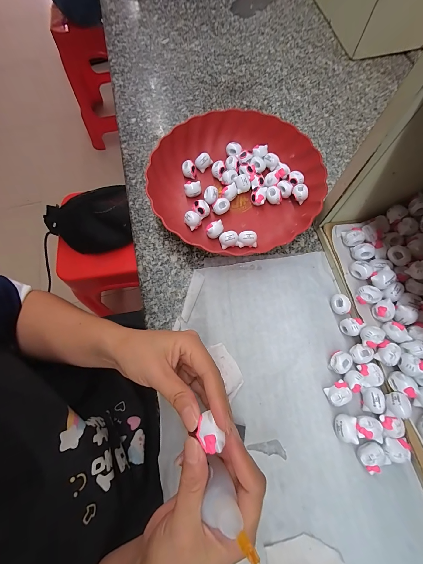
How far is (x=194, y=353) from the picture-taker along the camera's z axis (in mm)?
192

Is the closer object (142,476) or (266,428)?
(266,428)

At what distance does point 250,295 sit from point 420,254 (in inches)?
7.98

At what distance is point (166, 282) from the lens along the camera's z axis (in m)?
0.327

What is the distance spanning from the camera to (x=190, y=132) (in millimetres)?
371

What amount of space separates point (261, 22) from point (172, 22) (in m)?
0.208

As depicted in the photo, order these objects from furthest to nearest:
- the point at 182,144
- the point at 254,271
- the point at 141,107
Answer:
1. the point at 141,107
2. the point at 182,144
3. the point at 254,271

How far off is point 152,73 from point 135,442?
26.15 inches

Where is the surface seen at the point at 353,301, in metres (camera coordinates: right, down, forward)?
(0.178, 0.024, 0.298)

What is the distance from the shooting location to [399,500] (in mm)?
239

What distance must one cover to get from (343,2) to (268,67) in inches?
14.80

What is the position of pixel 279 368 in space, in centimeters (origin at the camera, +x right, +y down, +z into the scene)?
(8.0, 10.2, 28.2)

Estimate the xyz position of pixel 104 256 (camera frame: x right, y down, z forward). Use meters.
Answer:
(-0.285, -0.067, 0.636)

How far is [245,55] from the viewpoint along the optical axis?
0.506 metres

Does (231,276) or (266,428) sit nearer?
(266,428)

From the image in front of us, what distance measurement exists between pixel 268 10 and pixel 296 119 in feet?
1.251

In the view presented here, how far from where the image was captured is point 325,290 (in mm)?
315

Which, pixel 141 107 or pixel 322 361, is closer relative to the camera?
pixel 322 361

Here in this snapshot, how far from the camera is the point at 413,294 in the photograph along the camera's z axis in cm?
28.1

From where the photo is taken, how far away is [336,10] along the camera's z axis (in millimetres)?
627

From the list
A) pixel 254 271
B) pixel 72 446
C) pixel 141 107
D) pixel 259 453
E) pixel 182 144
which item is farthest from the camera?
pixel 141 107

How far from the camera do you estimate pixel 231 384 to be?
26.9 cm

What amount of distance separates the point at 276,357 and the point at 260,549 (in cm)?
17.8
